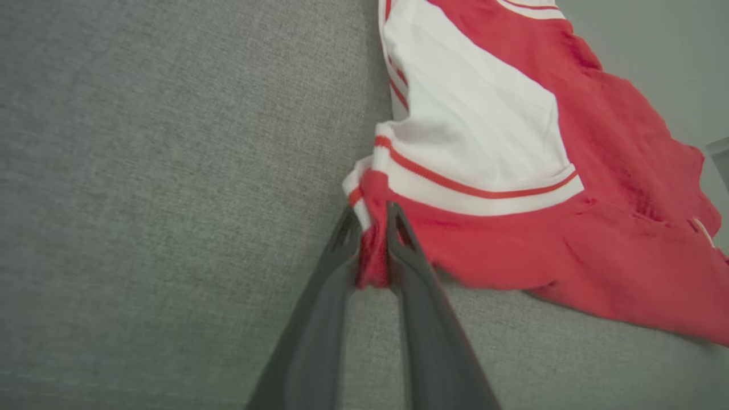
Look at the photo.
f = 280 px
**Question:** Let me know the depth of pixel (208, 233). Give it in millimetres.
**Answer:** ~99 millimetres.

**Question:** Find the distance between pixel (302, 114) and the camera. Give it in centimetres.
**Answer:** ~12.1 centimetres.

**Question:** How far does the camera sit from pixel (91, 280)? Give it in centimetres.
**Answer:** ~8.5 centimetres.

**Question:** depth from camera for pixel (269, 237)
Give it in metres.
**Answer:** ~0.106 metres.

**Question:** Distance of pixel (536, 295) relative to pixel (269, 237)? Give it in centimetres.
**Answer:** ~15.5 centimetres.

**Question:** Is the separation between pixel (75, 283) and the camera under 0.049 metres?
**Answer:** No.

